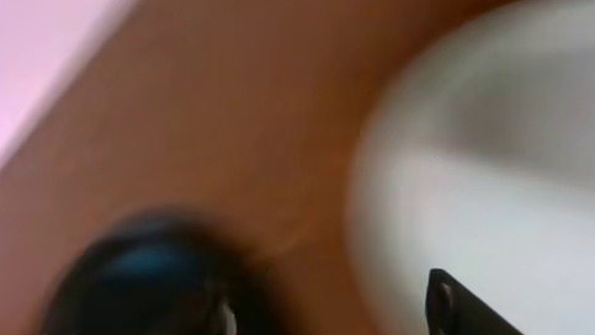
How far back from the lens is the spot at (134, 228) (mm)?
375mm
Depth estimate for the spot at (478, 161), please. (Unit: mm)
210mm
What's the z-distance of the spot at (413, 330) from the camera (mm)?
218mm
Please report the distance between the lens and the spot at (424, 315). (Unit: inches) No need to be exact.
8in
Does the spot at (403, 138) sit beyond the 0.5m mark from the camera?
nope
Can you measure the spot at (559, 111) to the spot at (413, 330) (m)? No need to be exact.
0.14m
